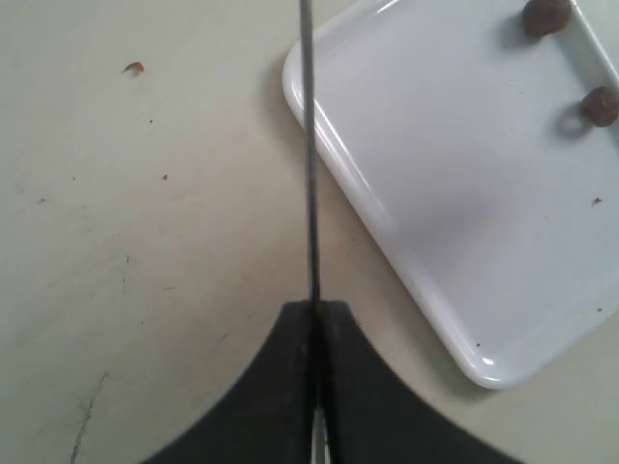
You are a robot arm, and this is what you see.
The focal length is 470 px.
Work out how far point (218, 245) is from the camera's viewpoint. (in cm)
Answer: 29.5 centimetres.
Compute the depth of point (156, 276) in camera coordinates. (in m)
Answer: 0.290 metres.
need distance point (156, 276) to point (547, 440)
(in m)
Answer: 0.280 metres.
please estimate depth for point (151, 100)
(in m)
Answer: 0.289 metres.
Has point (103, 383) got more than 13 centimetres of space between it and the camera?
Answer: Yes.
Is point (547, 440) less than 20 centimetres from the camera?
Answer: No.
